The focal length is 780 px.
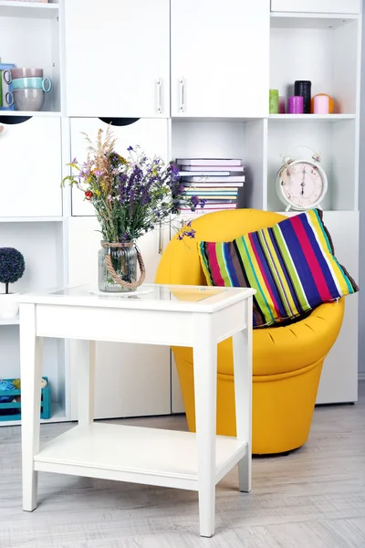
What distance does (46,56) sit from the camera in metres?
3.55

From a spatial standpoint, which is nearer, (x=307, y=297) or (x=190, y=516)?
(x=190, y=516)

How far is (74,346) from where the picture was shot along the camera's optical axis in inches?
133

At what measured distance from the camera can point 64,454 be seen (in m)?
2.52

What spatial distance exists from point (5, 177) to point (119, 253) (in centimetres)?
106

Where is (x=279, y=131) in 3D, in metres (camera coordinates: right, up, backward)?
(0.48, 0.71, -3.89)

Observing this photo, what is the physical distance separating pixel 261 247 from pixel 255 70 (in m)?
0.84

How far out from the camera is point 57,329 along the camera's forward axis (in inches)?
95.4

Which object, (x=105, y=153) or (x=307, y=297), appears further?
(x=307, y=297)

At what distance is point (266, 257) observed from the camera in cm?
320

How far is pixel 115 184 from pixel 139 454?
86cm

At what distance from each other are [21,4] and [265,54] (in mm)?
1074

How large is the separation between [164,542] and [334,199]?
2145 mm

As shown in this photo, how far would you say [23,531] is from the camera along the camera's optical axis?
2.37m

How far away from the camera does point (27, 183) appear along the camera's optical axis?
11.0ft

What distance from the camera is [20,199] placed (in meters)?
3.34

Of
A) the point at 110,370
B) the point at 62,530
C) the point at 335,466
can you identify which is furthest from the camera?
the point at 110,370

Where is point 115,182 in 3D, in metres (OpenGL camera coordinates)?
(-0.21, 0.29, -2.45)

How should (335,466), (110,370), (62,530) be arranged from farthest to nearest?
(110,370) → (335,466) → (62,530)

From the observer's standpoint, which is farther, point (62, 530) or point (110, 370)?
point (110, 370)

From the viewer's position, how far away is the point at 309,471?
2.86 metres

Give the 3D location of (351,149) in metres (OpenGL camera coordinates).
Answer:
(0.81, 0.59, -3.72)

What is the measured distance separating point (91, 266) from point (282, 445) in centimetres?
111
